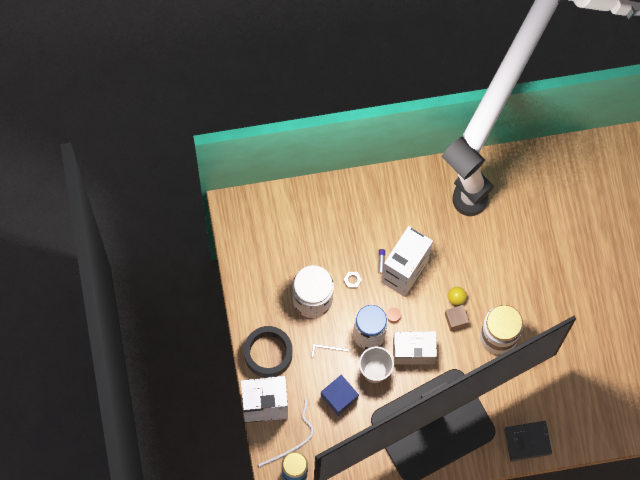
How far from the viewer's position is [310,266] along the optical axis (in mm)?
4725

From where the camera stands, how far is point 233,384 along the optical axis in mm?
5420

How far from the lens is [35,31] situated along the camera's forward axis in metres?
5.628

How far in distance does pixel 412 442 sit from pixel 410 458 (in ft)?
0.110

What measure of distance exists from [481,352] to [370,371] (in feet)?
0.771

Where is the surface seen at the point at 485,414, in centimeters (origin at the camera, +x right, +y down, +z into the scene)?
(34.1, 36.0, 478.6)

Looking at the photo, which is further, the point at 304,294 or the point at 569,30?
the point at 569,30

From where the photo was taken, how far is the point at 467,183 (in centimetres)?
463.2

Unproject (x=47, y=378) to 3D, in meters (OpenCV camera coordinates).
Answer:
(-0.636, 0.323, 5.418)

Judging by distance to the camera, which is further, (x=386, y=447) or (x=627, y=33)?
(x=627, y=33)

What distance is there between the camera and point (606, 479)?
211.64 inches

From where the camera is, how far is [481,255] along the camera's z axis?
4.879 metres

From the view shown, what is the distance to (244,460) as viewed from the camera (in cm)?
537.6

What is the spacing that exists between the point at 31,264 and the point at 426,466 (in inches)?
48.25

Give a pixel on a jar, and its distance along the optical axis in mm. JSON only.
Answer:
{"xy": [501, 329], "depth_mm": 4698}

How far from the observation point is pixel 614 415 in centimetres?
479.9

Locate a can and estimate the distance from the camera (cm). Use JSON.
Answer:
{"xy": [294, 466], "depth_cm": 463.0}

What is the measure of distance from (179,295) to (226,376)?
0.735ft
